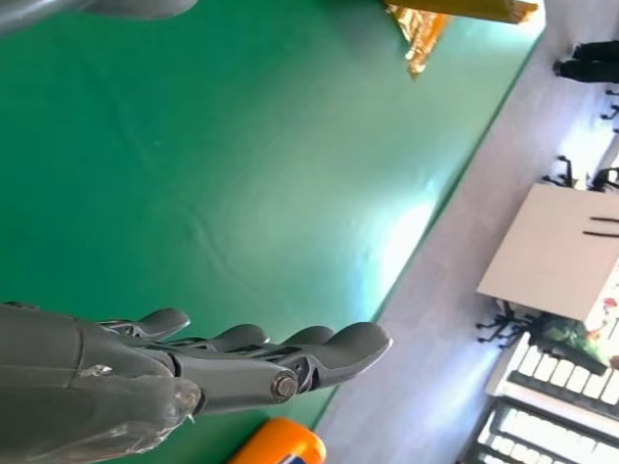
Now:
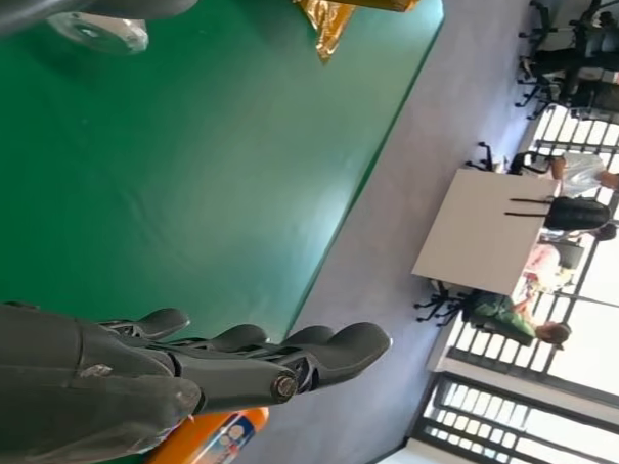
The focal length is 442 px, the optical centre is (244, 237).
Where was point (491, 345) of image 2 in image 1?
[558, 372]
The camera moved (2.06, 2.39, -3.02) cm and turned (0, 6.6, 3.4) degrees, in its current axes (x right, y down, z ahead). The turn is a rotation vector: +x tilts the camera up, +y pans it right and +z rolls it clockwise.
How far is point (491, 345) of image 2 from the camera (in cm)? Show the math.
Match in image 1: (558, 372)
Lens distortion: small
Without the rotation = (558, 372) rotated by (0, -6.6, -3.4) degrees = (494, 346)
Disparity in x = 494 - 491 = 3 px, too small to triangulate
Depth ≈ 369.2 cm
